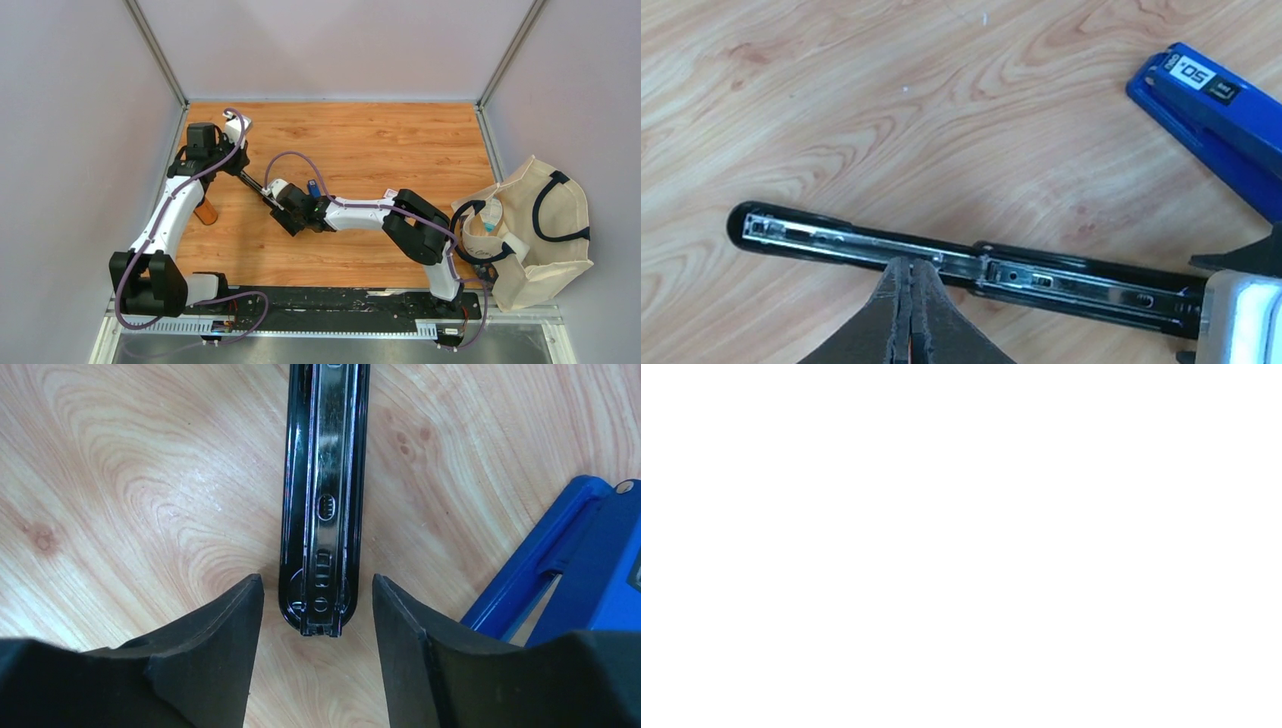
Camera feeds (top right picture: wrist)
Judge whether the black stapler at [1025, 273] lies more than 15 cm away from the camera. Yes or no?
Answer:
yes
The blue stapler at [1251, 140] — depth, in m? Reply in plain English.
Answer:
The distance between the lens and the blue stapler at [1251, 140] is 0.29 m.
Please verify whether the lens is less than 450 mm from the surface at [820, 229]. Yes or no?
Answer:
yes
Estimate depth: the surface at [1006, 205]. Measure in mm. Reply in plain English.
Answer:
The distance from the camera to the surface at [1006, 205] is 325 mm.
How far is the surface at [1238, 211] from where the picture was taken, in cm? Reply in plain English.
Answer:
The surface at [1238, 211] sits 33 cm from the camera.
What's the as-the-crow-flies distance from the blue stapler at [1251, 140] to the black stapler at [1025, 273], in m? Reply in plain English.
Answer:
The black stapler at [1025, 273] lies at a distance from the blue stapler at [1251, 140] of about 0.14 m.
